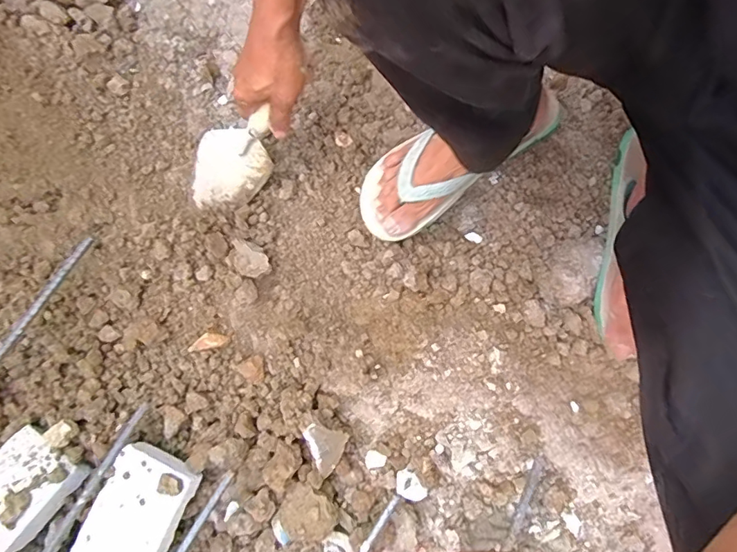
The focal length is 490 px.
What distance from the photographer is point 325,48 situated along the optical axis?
0.668 m

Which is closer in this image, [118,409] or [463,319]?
[463,319]

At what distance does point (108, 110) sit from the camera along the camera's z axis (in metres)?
0.695

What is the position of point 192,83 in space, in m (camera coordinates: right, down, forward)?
(-0.243, -0.266, 0.683)

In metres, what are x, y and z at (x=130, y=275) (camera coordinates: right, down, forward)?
(-0.332, -0.001, 0.699)

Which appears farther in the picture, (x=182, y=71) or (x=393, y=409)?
(x=182, y=71)

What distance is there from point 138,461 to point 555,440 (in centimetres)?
50.3

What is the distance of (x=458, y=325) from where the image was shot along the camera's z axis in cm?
58.2

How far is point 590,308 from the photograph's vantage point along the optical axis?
0.560 meters

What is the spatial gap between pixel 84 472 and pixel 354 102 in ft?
1.948

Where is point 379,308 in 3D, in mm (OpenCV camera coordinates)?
(15, 39, 603)

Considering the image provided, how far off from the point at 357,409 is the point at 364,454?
64 mm

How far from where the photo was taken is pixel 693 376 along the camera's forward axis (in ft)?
0.907

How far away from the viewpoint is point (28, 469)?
2.034 feet

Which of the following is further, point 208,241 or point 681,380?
point 208,241

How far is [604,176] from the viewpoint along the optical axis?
59.0 centimetres

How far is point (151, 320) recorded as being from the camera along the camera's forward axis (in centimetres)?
66.4

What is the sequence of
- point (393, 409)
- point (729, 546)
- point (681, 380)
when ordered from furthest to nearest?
point (393, 409) > point (681, 380) > point (729, 546)

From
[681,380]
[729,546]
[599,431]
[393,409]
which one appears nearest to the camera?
[729,546]

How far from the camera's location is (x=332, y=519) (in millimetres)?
603

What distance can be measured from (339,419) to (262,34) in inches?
17.87

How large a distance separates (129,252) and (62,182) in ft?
0.445
